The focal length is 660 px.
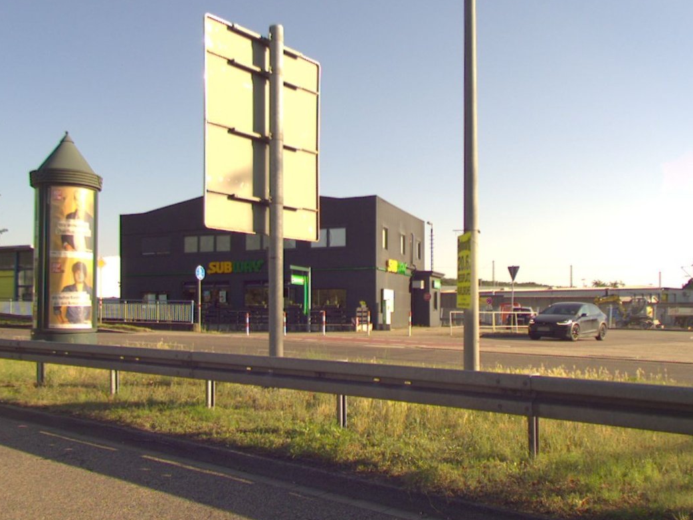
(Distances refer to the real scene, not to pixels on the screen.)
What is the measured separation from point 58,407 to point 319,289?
29827 mm

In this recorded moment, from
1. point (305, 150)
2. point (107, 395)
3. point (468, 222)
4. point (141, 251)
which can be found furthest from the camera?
point (141, 251)

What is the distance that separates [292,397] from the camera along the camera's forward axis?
8619mm

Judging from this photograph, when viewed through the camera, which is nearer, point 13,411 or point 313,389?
point 313,389

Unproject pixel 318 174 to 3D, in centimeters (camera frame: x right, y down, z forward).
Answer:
(-48, -143, 1155)

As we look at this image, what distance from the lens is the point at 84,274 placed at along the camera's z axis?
646 inches

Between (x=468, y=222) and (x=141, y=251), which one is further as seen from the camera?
(x=141, y=251)

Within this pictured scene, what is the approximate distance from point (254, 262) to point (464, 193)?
32.3 metres

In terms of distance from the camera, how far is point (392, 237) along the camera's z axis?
131 ft

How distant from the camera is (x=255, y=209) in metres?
10.2

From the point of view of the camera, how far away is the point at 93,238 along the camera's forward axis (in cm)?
1665

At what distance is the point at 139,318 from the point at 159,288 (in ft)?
35.2

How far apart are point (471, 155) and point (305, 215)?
3.71 meters

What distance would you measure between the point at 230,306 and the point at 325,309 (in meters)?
8.14

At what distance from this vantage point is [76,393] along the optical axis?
366 inches

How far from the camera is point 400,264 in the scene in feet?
134

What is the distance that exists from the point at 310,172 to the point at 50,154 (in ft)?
28.4

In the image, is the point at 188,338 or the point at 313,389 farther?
the point at 188,338

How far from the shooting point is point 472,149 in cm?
824

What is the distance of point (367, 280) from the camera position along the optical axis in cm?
3700

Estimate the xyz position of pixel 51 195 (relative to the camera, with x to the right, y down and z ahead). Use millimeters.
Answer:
(-7177, -1511, 16136)

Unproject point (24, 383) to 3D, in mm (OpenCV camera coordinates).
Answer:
(-4976, 1854, 10106)

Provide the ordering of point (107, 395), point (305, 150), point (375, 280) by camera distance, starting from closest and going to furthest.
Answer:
point (107, 395) → point (305, 150) → point (375, 280)
